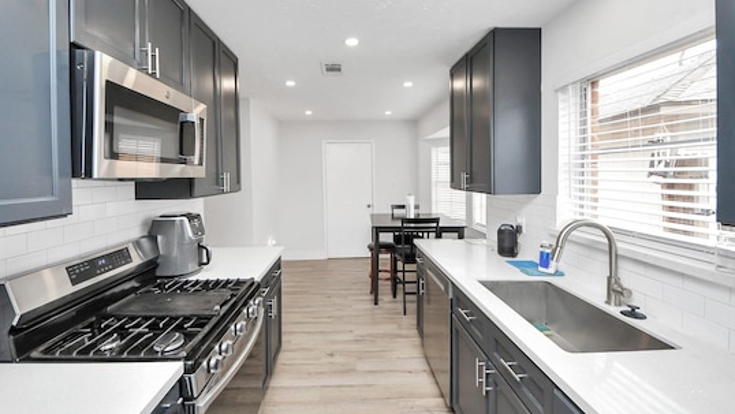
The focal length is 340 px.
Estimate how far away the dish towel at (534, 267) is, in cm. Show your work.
Edge pixels: (506, 262), (563, 275)
Physical size ≈ 35.4 cm
Size in the image = √((563 − 506)² + (275 − 262)²) = 58 px
Depth = focal length × physical size ÷ size in the image = 340 × 35.4 ÷ 58 = 207.5 cm
